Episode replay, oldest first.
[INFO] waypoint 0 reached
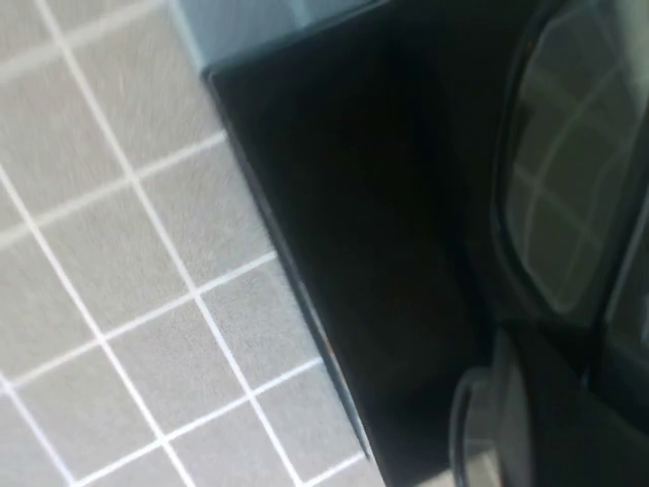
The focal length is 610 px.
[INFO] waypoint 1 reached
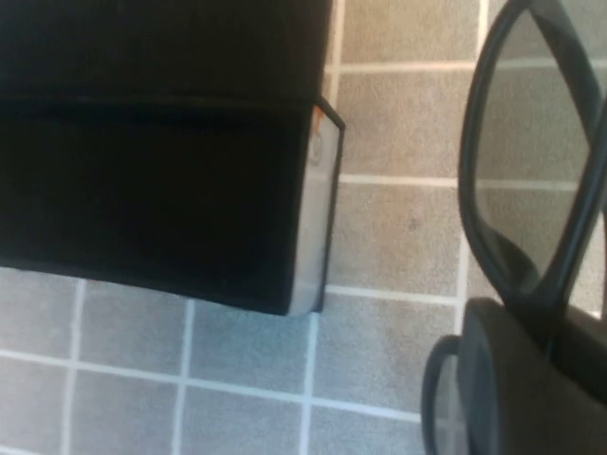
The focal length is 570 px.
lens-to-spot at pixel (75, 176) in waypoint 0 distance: 210 millimetres
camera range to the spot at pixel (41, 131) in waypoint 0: 204 millimetres
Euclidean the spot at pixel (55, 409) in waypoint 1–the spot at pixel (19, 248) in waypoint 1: 70 millimetres
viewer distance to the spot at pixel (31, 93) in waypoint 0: 201 millimetres
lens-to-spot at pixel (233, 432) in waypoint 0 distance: 245 millimetres
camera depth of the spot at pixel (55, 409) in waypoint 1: 237 millimetres
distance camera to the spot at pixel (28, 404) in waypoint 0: 226 millimetres
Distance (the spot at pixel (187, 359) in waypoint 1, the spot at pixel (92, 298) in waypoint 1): 47 millimetres
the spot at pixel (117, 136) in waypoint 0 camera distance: 209 millimetres
